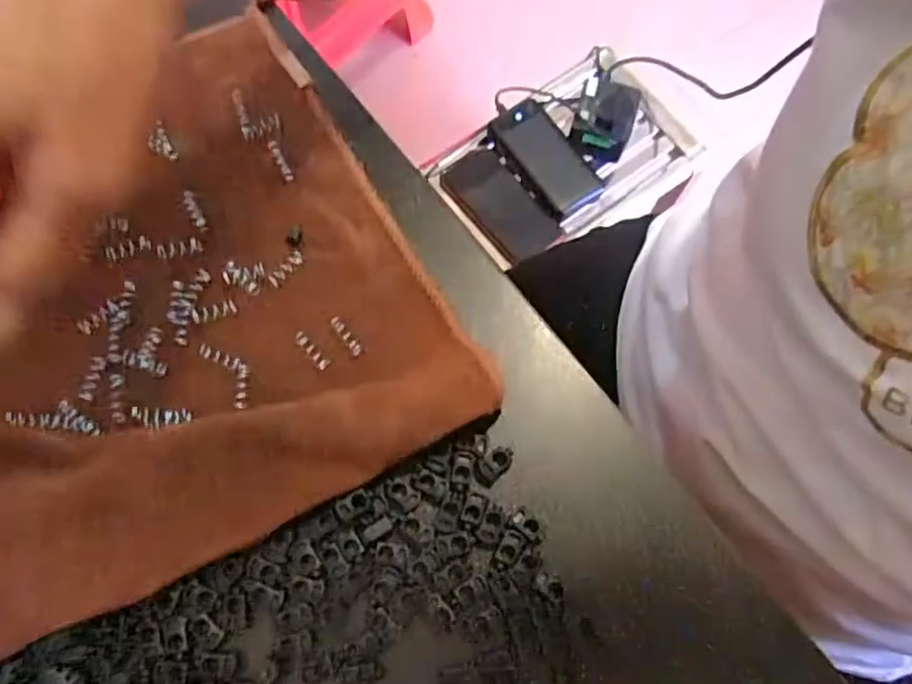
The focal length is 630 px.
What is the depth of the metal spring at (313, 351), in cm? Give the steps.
Endpoints: (296, 333), (326, 368)
Physical size ≈ 2.0 cm
Apparent size = √((326 − 296)² + (368 − 333)²) = 46 px
Distance = focal length × physical size / apparent size = 630 × 2.0 / 46 = 27.4 cm
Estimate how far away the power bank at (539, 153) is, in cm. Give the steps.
Endpoints: (506, 111), (584, 206)
Physical size ≈ 15.2 cm
Apparent size = √((584 − 506)² + (206 − 111)²) = 123 px
Distance = focal length × physical size / apparent size = 630 × 15.2 / 123 = 77.9 cm
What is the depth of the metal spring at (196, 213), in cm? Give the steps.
Endpoints: (185, 190), (202, 232)
Physical size ≈ 2.0 cm
Apparent size = √((202 − 185)² + (232 − 190)²) = 45 px
Distance = focal length × physical size / apparent size = 630 × 2.0 / 45 = 28.0 cm
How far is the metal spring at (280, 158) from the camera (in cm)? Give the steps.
Endpoints: (270, 140), (290, 182)
Physical size ≈ 2.1 cm
Apparent size = √((290 − 270)² + (182 − 140)²) = 47 px
Distance = focal length × physical size / apparent size = 630 × 2.1 / 47 = 28.1 cm
